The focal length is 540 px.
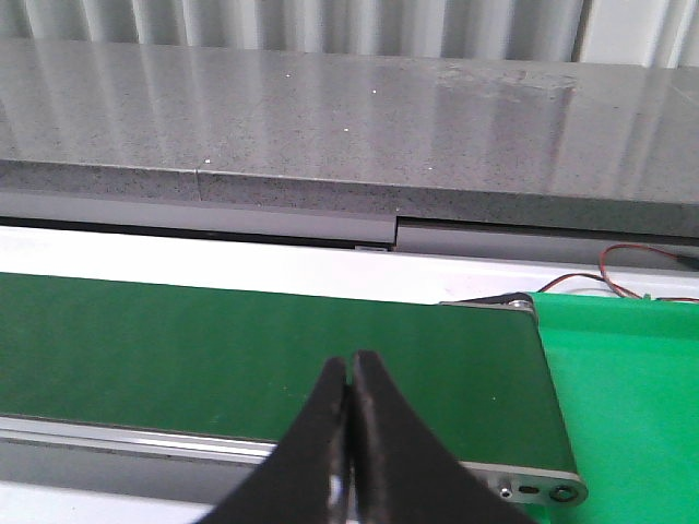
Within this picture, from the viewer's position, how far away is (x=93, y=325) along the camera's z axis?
0.419 metres

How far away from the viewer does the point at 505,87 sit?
91.3cm

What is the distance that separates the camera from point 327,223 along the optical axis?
63.0 cm

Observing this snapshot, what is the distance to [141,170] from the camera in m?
0.605

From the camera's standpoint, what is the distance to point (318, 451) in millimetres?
76

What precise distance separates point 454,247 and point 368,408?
1.829ft

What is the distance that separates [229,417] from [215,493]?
6.0 cm

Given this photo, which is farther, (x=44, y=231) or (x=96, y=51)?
(x=96, y=51)

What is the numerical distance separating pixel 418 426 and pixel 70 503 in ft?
1.246

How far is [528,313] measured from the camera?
436mm

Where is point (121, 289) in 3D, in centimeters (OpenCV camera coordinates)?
(-18.9, 3.4, 45.6)

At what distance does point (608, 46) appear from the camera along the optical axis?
1.055 m

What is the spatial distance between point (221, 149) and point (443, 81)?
465 mm

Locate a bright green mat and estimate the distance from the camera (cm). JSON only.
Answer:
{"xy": [634, 394], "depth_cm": 45.3}

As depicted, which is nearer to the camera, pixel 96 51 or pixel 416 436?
pixel 416 436

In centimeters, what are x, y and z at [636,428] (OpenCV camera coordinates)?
(22.6, 14.0, 42.3)

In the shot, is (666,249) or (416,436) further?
(666,249)

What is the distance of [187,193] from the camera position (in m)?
0.615
